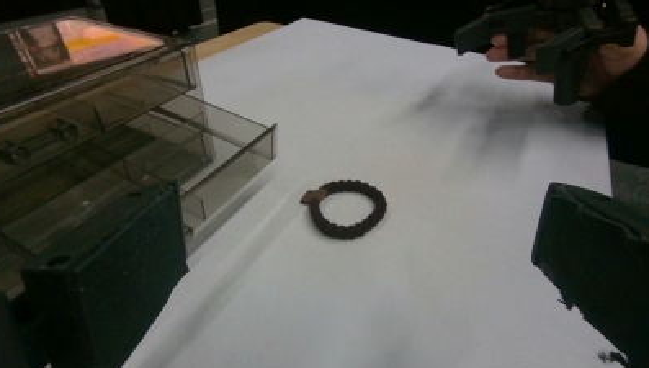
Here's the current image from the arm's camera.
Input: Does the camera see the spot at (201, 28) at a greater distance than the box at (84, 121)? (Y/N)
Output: Y
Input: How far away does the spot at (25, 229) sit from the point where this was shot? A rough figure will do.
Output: The camera is 8 inches from the spot at (25, 229).
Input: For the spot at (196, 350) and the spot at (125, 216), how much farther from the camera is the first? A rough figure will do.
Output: By about 5 inches.
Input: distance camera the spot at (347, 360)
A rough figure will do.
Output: Its depth is about 7 inches.
